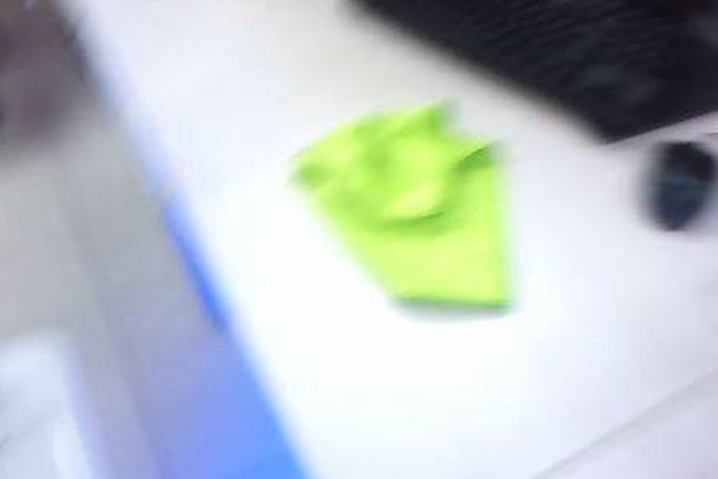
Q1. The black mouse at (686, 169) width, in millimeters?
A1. 50 millimeters

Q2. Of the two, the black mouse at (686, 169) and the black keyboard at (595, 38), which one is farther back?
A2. the black keyboard

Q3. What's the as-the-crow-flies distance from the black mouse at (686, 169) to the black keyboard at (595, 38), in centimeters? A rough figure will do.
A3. 18 centimeters

